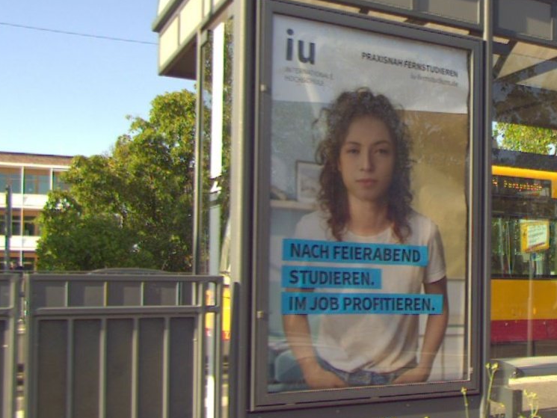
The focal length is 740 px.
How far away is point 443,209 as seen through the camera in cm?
383

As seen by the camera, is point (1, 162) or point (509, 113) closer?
point (509, 113)

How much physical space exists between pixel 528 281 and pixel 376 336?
8.73 meters

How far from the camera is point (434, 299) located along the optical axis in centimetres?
375

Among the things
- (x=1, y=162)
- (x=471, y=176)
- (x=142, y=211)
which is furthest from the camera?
(x=1, y=162)

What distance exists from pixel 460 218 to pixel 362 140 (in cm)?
71

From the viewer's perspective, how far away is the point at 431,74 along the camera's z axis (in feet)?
12.6

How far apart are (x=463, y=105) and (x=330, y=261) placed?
1.10m

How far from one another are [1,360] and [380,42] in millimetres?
2246

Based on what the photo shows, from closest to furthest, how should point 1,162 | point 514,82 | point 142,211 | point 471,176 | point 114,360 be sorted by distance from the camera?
point 114,360 < point 471,176 < point 514,82 < point 142,211 < point 1,162

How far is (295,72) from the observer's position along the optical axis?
11.7ft

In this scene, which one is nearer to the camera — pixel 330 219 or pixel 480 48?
pixel 330 219

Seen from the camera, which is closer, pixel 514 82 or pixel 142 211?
pixel 514 82

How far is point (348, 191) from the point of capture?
363 centimetres

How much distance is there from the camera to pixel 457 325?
386 centimetres

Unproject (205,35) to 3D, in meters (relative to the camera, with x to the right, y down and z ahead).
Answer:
(-0.36, -0.84, 3.89)

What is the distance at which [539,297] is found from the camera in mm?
11641

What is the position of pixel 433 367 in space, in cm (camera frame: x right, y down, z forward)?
(81, 80, 375)

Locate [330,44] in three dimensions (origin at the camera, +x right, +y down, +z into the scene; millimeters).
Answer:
(266, -772, 3661)

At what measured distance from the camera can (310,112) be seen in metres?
3.57

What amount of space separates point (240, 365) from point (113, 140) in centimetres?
3412

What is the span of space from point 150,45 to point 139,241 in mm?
28335

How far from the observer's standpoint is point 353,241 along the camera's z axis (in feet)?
12.1
